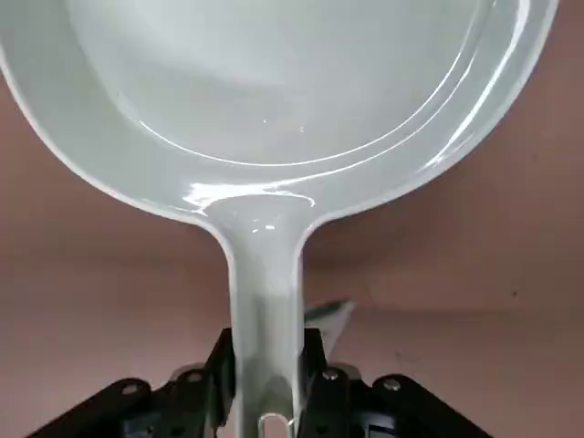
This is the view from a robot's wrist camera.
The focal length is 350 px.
Question: Of the dustpan at (x=275, y=101) and the spot at pixel (x=386, y=295), which lies nearer to the camera? Tell me briefly.
Answer: the dustpan at (x=275, y=101)

Question: Of the spot at pixel (x=513, y=83) and the spot at pixel (x=309, y=142), which lies nearer to the camera? Tell me briefly.
Answer: the spot at pixel (x=513, y=83)

Question: Of the spot at pixel (x=129, y=142) and the spot at pixel (x=176, y=216), which lies nearer to the camera? Tell me briefly.
Answer: the spot at pixel (x=176, y=216)

